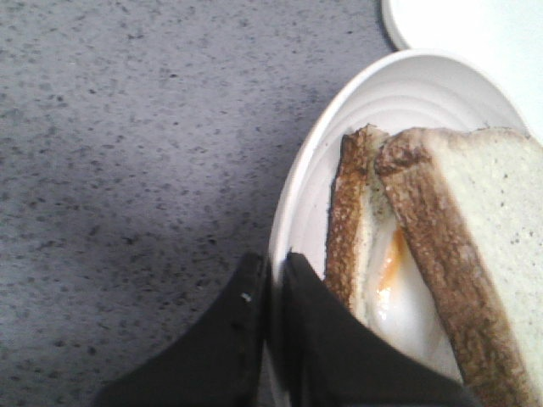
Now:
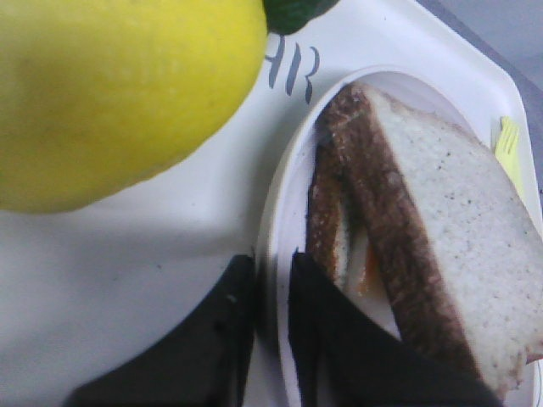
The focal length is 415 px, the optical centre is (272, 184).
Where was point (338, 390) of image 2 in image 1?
on the gripper
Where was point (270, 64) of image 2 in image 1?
out of view
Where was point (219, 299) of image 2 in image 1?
on the gripper
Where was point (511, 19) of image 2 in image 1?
out of view
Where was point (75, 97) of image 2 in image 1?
out of view
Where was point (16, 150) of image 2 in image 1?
out of view
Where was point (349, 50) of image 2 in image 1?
out of view
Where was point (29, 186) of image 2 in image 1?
out of view
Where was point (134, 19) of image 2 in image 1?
out of view
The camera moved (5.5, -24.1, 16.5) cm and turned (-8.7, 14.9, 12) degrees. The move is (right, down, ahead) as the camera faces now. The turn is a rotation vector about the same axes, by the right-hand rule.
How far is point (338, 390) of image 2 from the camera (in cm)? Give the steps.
Match in image 1: it moves with the camera, so can't triangulate
Depth by eye ≈ 6.2 cm
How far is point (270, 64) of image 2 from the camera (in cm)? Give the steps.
Match in image 1: out of view, so can't triangulate
Depth by eye ≈ 18.0 cm
